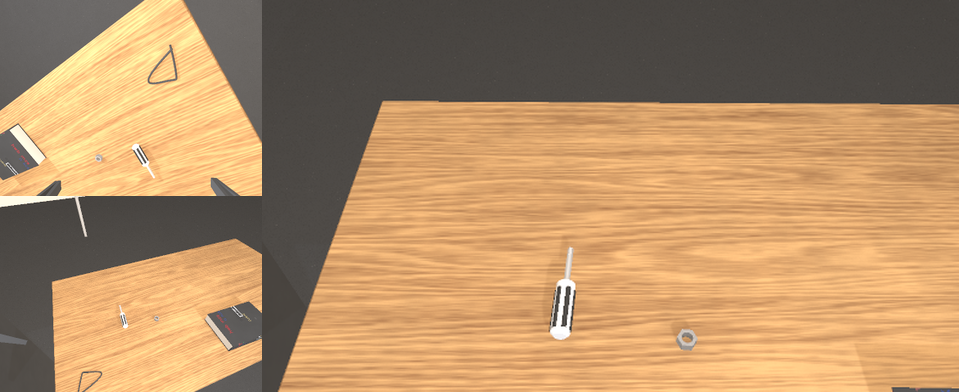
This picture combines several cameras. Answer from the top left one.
Question: Need the farther of the screwdriver located at 142,157 and pixel 34,48 from the camera.
1. pixel 34,48
2. the screwdriver located at 142,157
Answer: 1

Question: Need the farther of the book located at 11,153 and pixel 207,20 from the camera.
1. pixel 207,20
2. the book located at 11,153
Answer: 1

Question: Need the farther of pixel 236,189 and the nut located at 97,158 from the camera.
1. pixel 236,189
2. the nut located at 97,158
Answer: 2

Question: Need the farther of pixel 15,74 and pixel 190,166 from the camera.
1. pixel 15,74
2. pixel 190,166
Answer: 1

